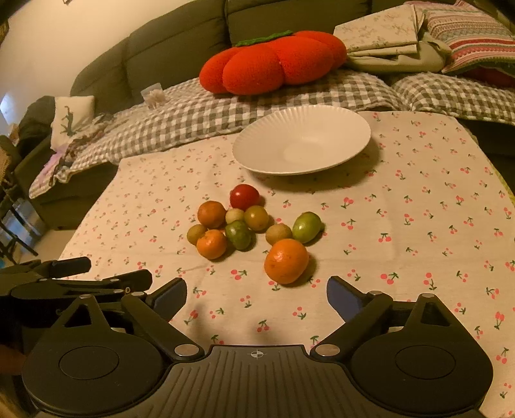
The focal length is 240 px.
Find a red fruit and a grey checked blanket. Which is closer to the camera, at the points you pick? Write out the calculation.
Red fruit: at (244, 196), depth ~ 30.3 cm
Grey checked blanket: at (193, 113), depth ~ 50.5 cm
Depths: 30.3 < 50.5
Answer: red fruit
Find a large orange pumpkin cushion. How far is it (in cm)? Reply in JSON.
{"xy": [256, 67], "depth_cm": 39.9}
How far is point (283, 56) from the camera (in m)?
0.390
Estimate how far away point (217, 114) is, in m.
0.484
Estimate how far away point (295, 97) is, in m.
0.443
